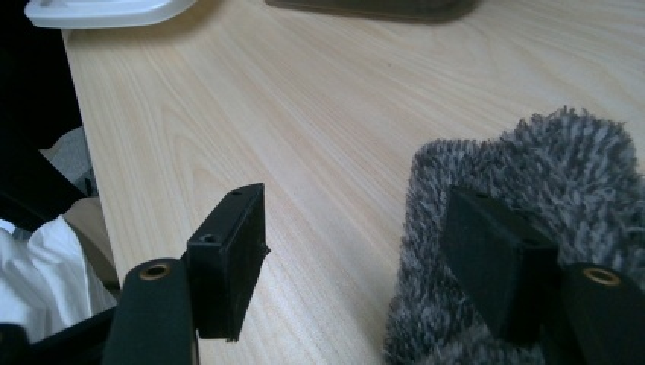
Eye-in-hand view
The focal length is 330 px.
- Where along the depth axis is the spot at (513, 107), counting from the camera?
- It's about 6.5 inches away.
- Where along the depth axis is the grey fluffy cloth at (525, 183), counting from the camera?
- It's about 3.7 inches away.
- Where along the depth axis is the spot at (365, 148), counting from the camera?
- It's about 7.1 inches away.
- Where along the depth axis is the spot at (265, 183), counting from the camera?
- It's about 7.4 inches away.
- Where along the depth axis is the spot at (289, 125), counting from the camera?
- It's about 8.2 inches away.
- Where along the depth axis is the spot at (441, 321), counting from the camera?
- It's about 3.9 inches away.
